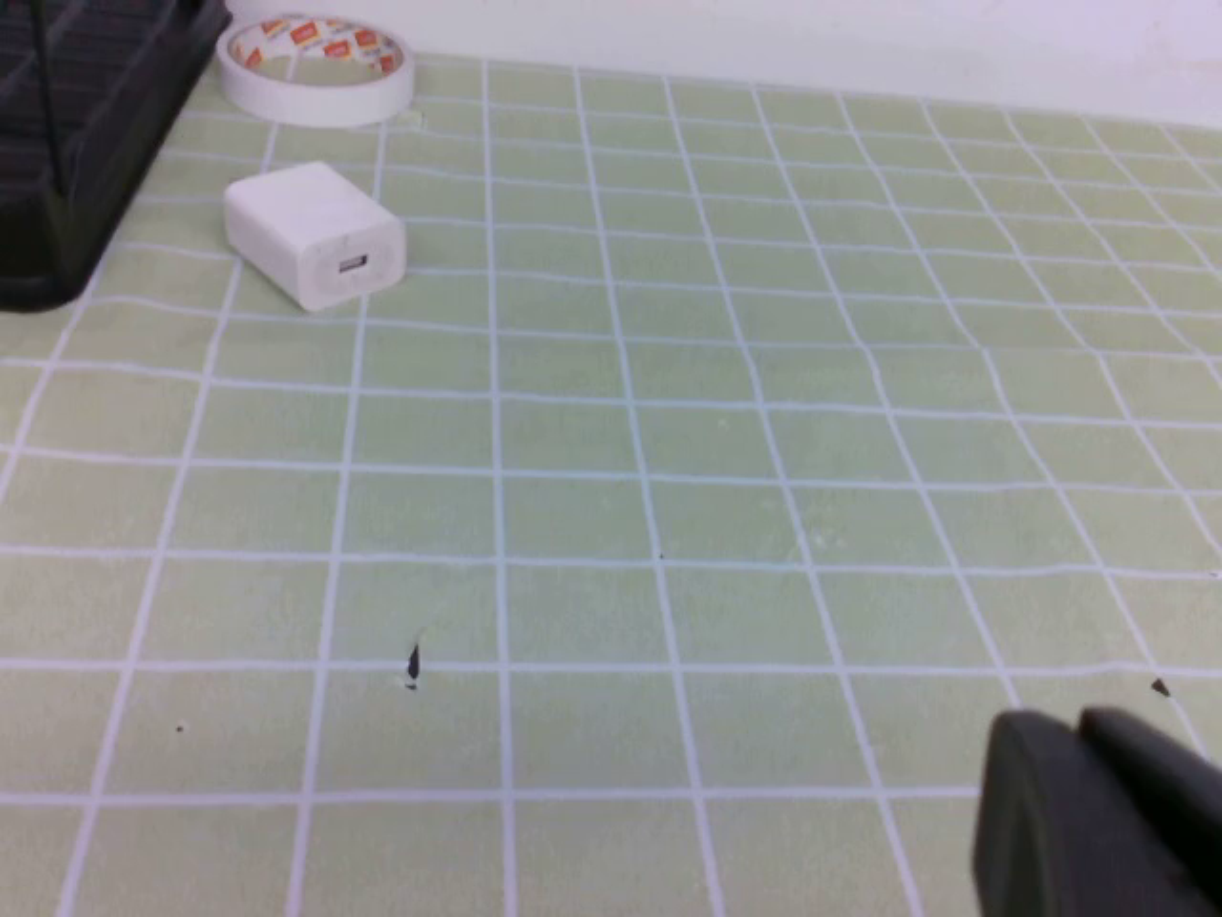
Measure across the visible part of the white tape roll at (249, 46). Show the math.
Real span: about 9.2 cm
Edges: (218, 63), (413, 79)
Span in pixels = sqrt((413 - 218)^2 + (79 - 63)^2) = 196 px
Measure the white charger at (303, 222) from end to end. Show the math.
Real span: about 6.6 cm
Edges: (252, 177), (380, 289)
Span in pixels = sqrt((380 - 252)^2 + (289 - 177)^2) = 170 px
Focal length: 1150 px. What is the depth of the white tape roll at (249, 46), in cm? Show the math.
Depth = focal length * real span / span in pixels = 1150 * 9.2 / 196 = 54.0 cm
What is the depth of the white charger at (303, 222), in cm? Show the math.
Depth = focal length * real span / span in pixels = 1150 * 6.6 / 170 = 44.6 cm
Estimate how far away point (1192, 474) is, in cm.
45.0
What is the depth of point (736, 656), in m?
0.350
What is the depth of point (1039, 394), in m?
0.476
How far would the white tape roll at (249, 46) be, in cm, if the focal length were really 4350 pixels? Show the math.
Depth = focal length * real span / span in pixels = 4350 * 9.2 / 196 = 204.2 cm
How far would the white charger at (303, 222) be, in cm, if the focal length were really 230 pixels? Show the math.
Depth = focal length * real span / span in pixels = 230 * 6.6 / 170 = 8.9 cm
